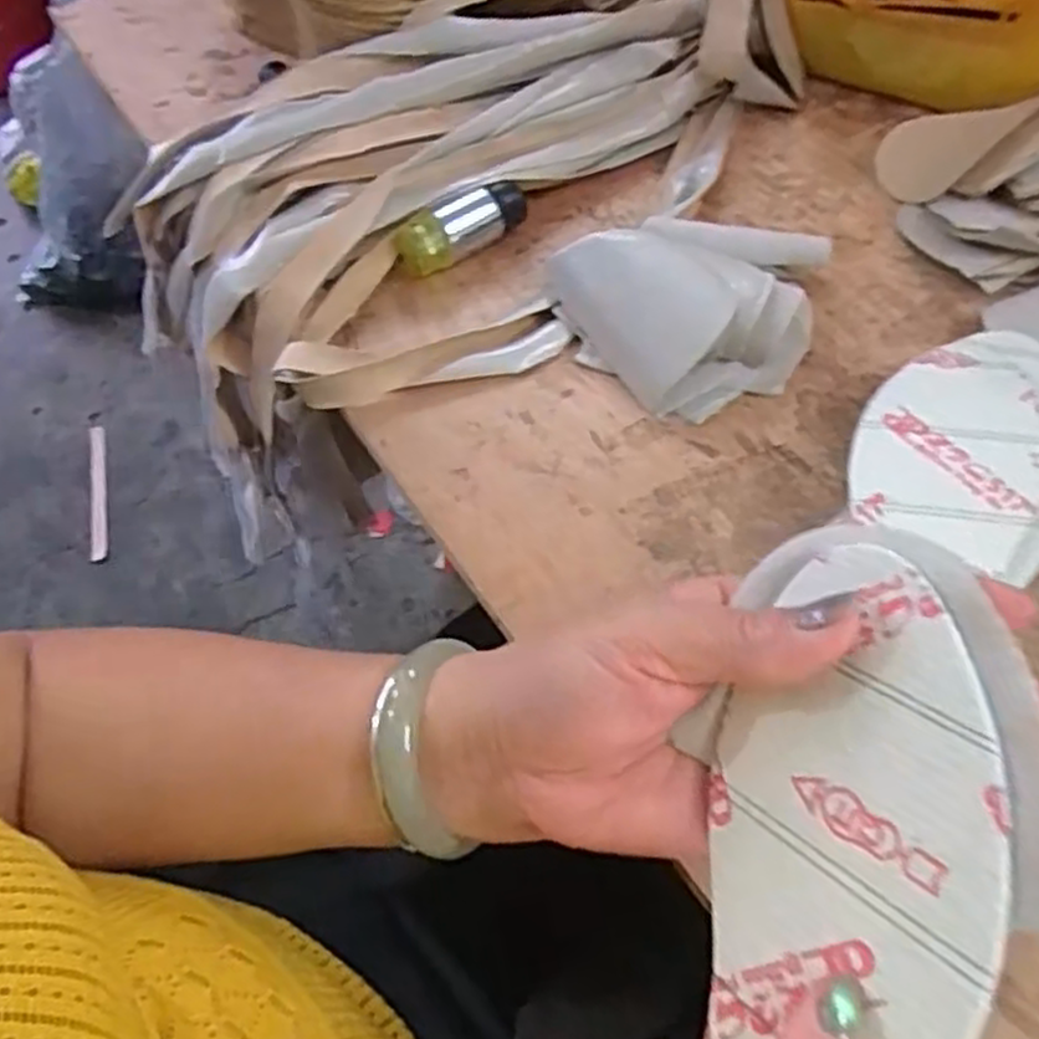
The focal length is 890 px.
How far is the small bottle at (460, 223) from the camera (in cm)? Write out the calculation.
Opposite edges: (397, 259), (525, 195)
Actual size ≈ 8.5 cm
Size in pixels = √((525 − 397)² + (259 − 195)²) = 143 px
Distance = focal length × actual size / size in pixels = 890 × 8.5 / 143 = 52.9 cm
